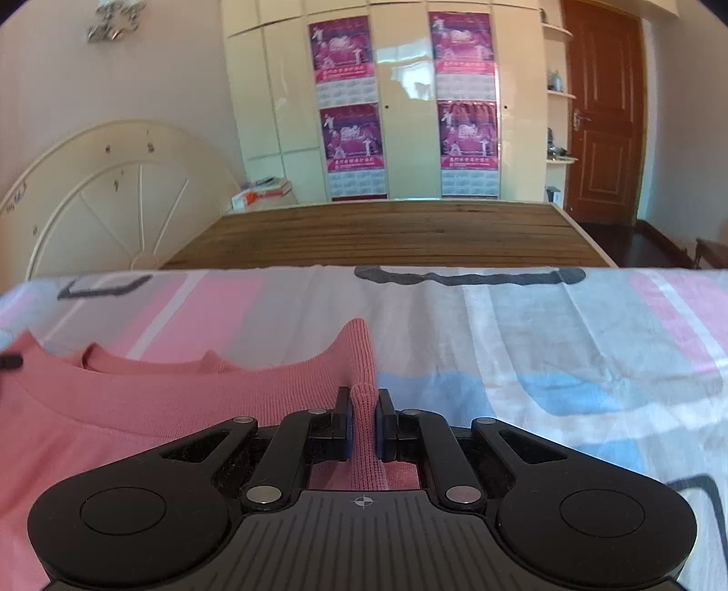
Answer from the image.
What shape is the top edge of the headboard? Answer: A curved arch
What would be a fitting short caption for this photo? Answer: Gripper holding clothing over a bed
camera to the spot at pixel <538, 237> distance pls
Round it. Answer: 1.2 m
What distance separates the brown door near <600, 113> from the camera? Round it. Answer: 1.9 m
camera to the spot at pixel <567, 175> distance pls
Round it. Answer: 2.3 m
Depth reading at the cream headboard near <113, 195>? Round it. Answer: 1.1 m
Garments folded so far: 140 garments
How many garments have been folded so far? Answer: So far, 140 garments have been folded.
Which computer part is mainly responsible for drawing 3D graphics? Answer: The graphics processing unit, or GPU, mainly handles drawing 3D graphics.
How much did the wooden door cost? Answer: The photo can't tell us what the door cost.
